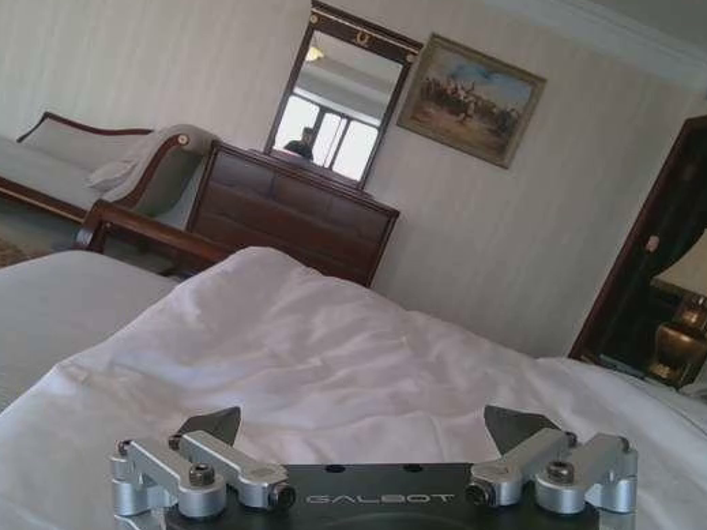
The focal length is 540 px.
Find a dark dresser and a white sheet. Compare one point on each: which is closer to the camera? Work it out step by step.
Dark dresser: pixel (258, 199), depth ~ 312.9 cm
White sheet: pixel (342, 376), depth ~ 88.7 cm
Comparison: 88.7 < 312.9
Closer to the camera: white sheet
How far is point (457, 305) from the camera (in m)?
3.757
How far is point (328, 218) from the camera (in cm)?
314.6
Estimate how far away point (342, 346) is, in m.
1.043
